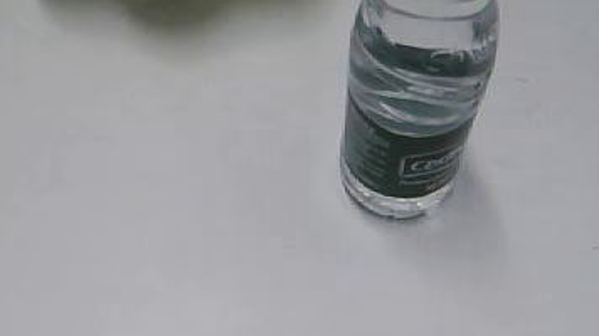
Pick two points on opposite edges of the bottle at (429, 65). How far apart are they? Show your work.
True span ≈ 5.6 cm
Edges: (349, 59), (491, 71)
Apparent span = √((491 - 349)² + (71 - 59)²) = 143 px
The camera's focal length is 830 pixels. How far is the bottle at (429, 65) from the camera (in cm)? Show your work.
Depth = focal length · true span / apparent span = 830 · 5.6 / 143 = 32.5 cm
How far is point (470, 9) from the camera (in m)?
0.298
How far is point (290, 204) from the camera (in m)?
0.416
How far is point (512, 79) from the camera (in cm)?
45.2
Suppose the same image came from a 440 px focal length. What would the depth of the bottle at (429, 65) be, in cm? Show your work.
Depth = focal length · true span / apparent span = 440 · 5.6 / 143 = 17.2 cm
